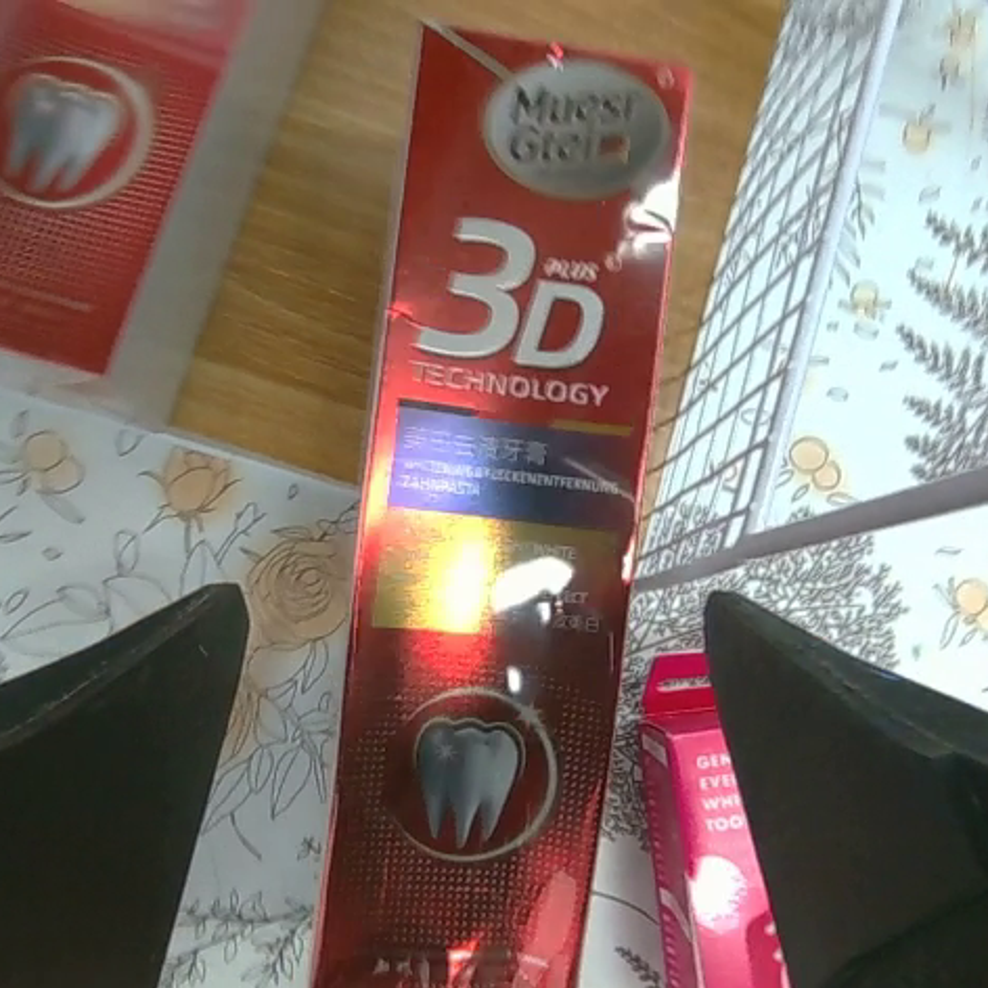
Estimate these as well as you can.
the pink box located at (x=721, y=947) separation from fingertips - 9 centimetres
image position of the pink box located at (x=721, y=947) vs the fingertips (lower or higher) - lower
